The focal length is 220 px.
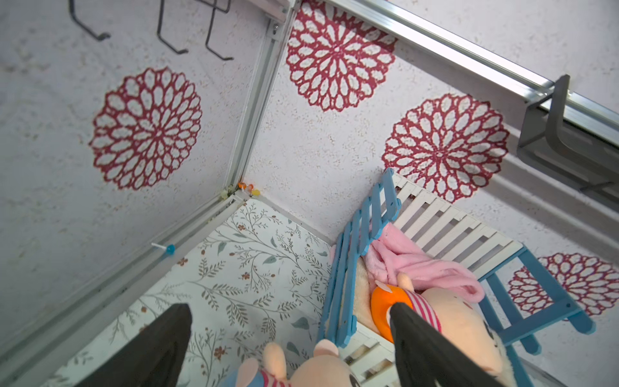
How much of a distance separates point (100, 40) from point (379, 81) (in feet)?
1.311

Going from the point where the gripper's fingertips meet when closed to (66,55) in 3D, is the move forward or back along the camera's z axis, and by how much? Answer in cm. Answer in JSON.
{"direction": "forward", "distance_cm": 8.2}

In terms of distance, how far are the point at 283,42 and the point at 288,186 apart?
292mm

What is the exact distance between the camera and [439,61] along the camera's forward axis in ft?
1.209

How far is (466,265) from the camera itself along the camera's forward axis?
45.2 centimetres

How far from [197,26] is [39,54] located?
6.34 inches

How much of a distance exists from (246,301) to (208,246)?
117mm

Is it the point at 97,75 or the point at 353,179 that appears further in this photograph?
the point at 353,179

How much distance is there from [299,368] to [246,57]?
446 mm

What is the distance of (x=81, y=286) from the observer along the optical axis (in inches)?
12.06

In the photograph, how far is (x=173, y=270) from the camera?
0.343 meters

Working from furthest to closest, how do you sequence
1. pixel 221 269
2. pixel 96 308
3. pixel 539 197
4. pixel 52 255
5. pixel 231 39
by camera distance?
pixel 539 197 → pixel 221 269 → pixel 231 39 → pixel 96 308 → pixel 52 255

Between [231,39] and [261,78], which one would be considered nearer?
[231,39]

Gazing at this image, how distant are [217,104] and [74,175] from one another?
222mm

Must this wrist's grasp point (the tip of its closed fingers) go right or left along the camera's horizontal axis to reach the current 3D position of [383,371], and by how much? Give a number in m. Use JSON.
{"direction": "right", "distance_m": 0.117}

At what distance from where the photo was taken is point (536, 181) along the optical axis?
1.305 feet

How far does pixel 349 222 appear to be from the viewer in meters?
0.522

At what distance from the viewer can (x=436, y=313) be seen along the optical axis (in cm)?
30.8

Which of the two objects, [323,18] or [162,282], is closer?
[162,282]

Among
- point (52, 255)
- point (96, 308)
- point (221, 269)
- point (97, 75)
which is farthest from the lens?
point (221, 269)

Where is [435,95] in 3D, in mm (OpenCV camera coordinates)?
(251, -162, 390)

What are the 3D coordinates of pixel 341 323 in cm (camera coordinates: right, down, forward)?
(6.2, 16.8, 29.4)

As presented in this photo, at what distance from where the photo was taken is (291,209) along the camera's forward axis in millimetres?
578

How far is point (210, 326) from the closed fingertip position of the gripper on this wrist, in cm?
27.1

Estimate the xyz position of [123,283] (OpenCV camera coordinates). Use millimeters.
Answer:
(-252, 126, 318)

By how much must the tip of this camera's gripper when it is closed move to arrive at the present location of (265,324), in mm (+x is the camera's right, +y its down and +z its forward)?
(-48, 141, 240)

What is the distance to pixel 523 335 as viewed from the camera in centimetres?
34.8
